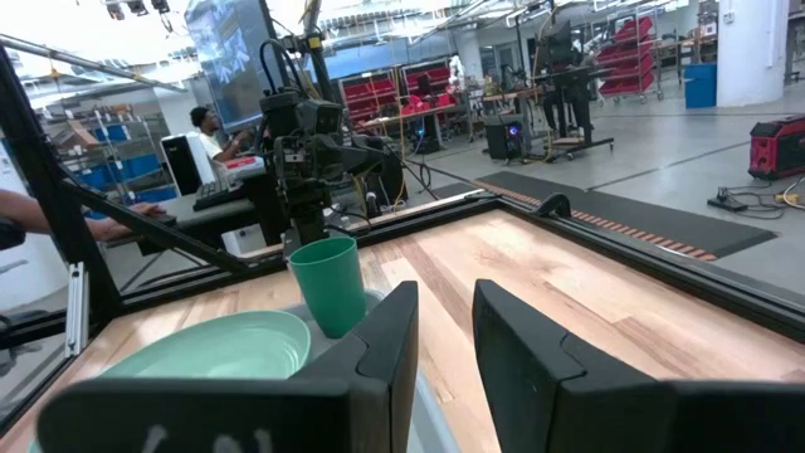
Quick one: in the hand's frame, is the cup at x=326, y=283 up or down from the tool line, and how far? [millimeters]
down: 163
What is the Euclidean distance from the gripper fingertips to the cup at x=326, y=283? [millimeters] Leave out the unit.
365
